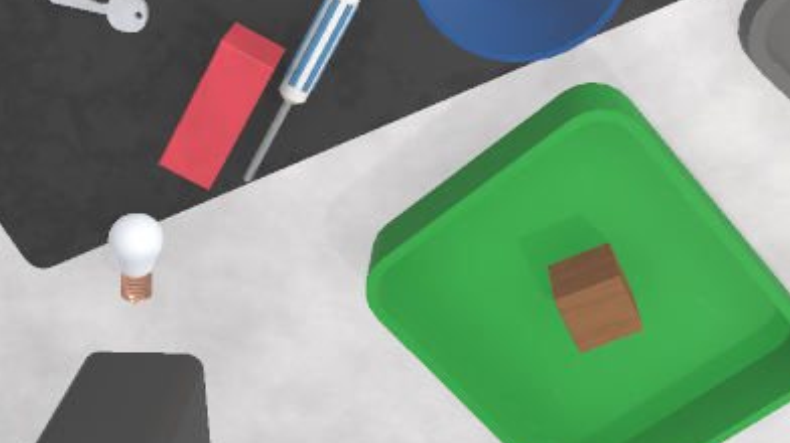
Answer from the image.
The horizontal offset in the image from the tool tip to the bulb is 17 centimetres left.
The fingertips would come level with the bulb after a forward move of 35 centimetres.
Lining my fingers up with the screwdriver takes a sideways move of 8 centimetres left.
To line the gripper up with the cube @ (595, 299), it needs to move 7 centimetres right.
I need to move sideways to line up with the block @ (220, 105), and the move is 12 centimetres left.
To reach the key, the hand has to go left.
